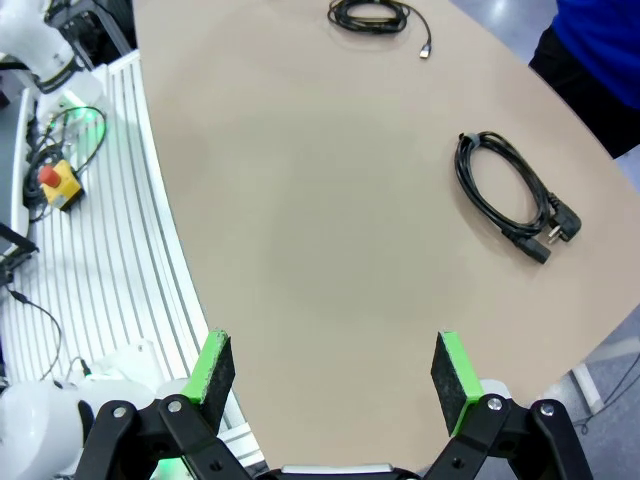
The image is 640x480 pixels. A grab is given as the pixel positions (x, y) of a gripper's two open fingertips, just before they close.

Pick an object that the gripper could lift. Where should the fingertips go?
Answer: [[516, 183], [538, 173]]

